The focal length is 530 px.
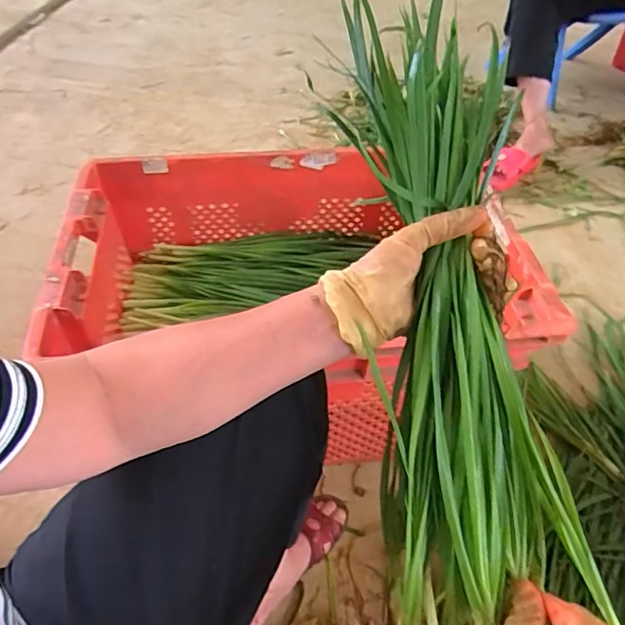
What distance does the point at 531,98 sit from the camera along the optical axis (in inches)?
51.83

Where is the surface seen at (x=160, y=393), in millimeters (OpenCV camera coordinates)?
(-103, 55, 352)

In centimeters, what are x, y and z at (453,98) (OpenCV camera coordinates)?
(10.3, -15.7, 39.6)

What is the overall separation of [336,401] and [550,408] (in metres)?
0.398

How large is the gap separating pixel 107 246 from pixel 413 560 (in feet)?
1.980

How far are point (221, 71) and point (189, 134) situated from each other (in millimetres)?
467

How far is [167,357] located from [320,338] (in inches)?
4.19

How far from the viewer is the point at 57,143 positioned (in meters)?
1.425

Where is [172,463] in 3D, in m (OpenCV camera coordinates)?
(-0.104, 0.112, 0.385)

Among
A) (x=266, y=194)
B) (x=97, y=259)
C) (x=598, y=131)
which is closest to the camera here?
(x=97, y=259)

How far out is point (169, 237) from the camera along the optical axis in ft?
3.017

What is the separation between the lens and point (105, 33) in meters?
2.011

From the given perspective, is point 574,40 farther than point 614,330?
Yes

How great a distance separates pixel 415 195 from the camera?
1.270 ft

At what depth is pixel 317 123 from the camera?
5.145 feet

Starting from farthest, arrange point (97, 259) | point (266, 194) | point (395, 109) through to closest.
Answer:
point (266, 194) > point (97, 259) > point (395, 109)

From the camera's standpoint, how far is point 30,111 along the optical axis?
5.108ft

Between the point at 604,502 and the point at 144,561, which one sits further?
the point at 604,502

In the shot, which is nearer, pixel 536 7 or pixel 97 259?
pixel 97 259

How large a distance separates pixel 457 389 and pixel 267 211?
24.46 inches

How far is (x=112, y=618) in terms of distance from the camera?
36.0 cm

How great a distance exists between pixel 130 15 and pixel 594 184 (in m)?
1.929

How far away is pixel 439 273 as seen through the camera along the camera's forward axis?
0.379 meters
